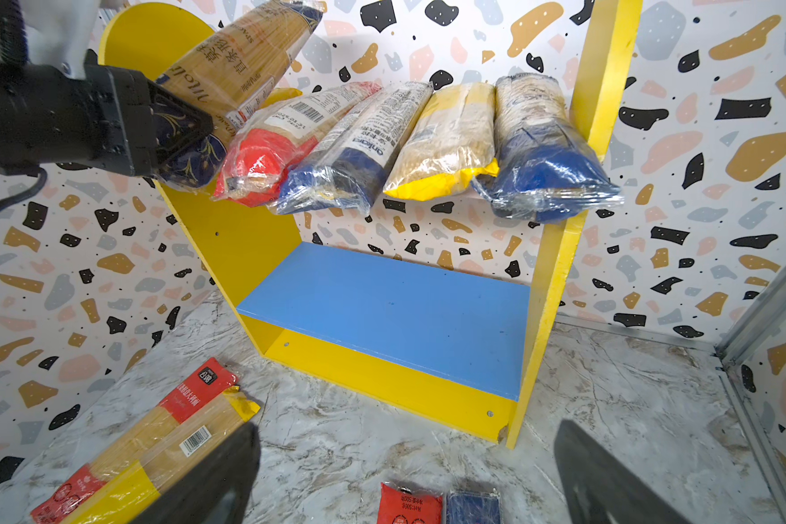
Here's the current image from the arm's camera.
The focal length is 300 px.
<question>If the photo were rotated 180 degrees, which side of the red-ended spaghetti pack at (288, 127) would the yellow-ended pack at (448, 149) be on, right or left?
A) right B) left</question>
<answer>B</answer>
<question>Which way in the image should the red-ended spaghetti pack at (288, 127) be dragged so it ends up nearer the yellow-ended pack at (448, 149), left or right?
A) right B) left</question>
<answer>A</answer>
